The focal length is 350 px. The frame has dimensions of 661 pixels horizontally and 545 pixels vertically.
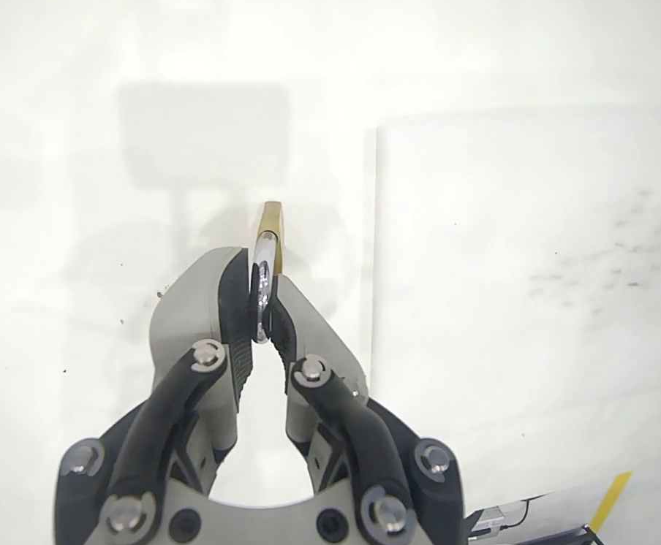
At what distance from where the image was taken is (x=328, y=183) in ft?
0.532

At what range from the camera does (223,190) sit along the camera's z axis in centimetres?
15.1

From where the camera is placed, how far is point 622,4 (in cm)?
16.6

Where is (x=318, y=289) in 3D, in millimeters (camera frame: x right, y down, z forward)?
(-6, 9, 183)

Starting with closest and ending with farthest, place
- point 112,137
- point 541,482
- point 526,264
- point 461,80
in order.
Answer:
point 112,137 < point 461,80 < point 526,264 < point 541,482

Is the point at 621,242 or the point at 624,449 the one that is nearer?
the point at 621,242

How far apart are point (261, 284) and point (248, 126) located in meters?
0.076

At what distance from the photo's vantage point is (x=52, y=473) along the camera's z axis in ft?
0.622

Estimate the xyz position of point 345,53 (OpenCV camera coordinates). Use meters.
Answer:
(0.006, -0.088, 0.143)

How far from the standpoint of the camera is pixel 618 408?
29.8 cm

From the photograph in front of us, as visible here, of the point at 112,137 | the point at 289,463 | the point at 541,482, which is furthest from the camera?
the point at 541,482

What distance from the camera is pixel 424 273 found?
195 millimetres

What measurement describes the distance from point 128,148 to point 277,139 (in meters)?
0.063

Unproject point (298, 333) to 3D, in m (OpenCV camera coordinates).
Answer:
(-0.008, 0.016, 0.092)

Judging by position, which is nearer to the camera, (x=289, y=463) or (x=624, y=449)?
(x=289, y=463)

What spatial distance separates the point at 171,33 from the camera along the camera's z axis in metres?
0.123

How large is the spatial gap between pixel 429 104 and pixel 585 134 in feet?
0.279

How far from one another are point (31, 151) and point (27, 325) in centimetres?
8.6

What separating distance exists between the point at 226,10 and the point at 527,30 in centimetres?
12.6

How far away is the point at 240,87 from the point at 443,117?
0.292 ft

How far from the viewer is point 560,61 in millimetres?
169

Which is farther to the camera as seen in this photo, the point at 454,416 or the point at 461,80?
the point at 454,416

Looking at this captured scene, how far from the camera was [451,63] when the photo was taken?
0.156 metres
